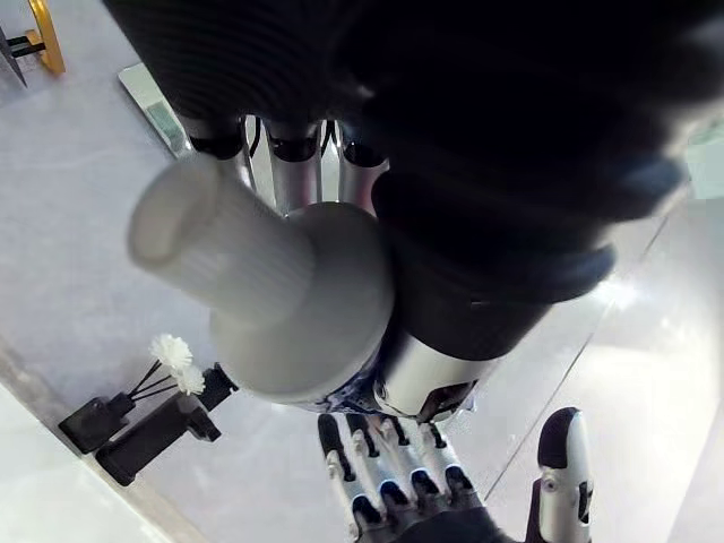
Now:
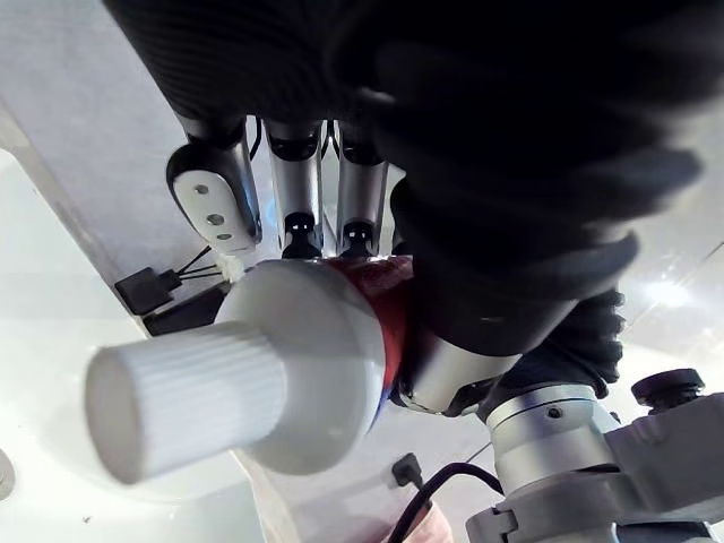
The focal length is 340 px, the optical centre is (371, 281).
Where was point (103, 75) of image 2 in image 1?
[30, 205]
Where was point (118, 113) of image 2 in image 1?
[49, 240]
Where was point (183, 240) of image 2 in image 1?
[133, 354]
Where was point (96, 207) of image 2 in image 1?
[34, 340]
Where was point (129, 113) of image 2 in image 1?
[62, 237]
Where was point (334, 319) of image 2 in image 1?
moved
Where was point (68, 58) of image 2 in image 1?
out of view
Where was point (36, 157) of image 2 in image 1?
out of view
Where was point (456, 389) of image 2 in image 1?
on the gripper
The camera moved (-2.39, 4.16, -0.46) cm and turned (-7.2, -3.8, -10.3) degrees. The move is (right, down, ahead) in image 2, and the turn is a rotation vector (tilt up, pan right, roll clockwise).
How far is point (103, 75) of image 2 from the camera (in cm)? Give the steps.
Same point in image 1: (30, 205)
Lens distortion: small
Corrected for the turn = (30, 205) rotated by (7.2, 3.8, 10.3) degrees = (80, 107)
Parallax in y = 107 - 75 = 32 px
Pixels from centre = 107 - 281 = -174 px
Depth = (focal length * move down - pixels from centre * move ahead) / parallax = (340 * 4.16 - (-174) * (-0.46)) / 32 = (1414.4 - 80.04) / 32 = 1334.36 / 32 = 41.7 cm
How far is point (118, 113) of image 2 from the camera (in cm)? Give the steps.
Same point in image 1: (49, 240)
Lens distortion: small
Corrected for the turn = (49, 240) rotated by (7.2, 3.8, 10.3) degrees = (95, 145)
Parallax in y = 145 - 113 = 32 px
Pixels from centre = 145 - 281 = -136 px
Depth = (focal length * move down - pixels from centre * move ahead) / parallax = (340 * 4.16 - (-136) * (-0.46)) / 32 = (1414.4 - 62.56) / 32 = 1351.84 / 32 = 42.2 cm
